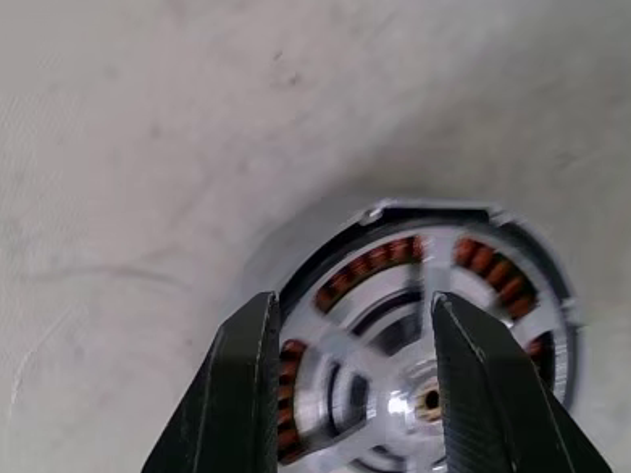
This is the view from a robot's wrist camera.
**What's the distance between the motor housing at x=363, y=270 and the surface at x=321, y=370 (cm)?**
Close to 2 cm.

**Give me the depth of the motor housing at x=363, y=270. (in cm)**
Approximately 13 cm.

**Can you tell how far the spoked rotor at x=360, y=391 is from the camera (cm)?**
Around 13 cm.

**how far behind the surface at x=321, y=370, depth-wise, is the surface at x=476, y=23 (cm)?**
The surface at x=476, y=23 is 4 cm farther back.

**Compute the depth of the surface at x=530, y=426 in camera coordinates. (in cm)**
It's about 7 cm away.

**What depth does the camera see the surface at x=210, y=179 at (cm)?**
I'd say 15 cm.

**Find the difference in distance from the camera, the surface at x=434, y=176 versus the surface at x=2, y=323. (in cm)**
The gap is 4 cm.

